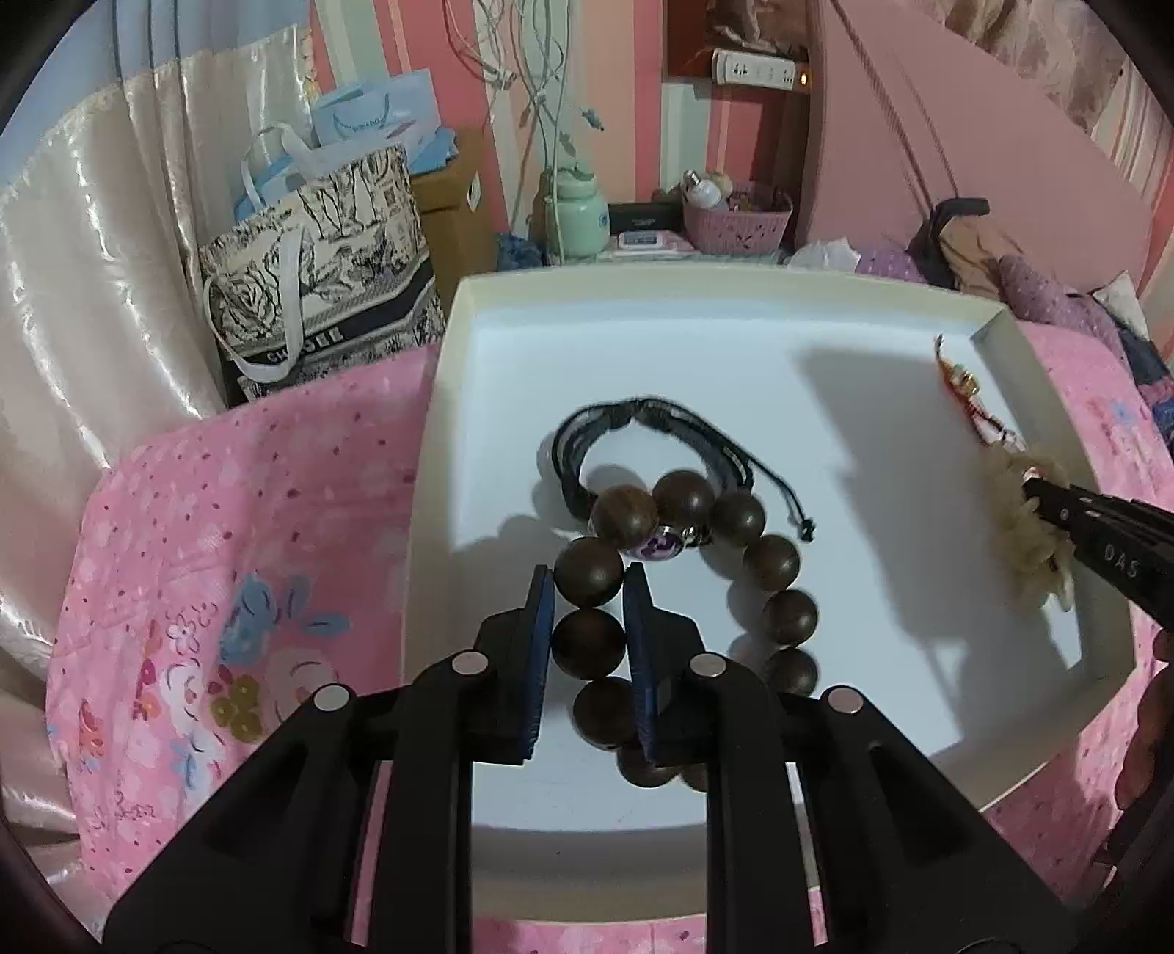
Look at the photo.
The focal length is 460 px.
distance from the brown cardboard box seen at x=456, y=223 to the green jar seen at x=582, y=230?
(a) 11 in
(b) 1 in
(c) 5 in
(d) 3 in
(a) 11 in

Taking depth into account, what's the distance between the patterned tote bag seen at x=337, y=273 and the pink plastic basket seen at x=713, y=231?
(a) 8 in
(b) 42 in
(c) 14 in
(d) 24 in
(d) 24 in

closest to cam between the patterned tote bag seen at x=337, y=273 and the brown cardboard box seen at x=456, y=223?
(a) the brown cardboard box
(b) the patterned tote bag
(b) the patterned tote bag

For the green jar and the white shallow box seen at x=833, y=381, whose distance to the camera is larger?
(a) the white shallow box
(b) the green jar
(b) the green jar

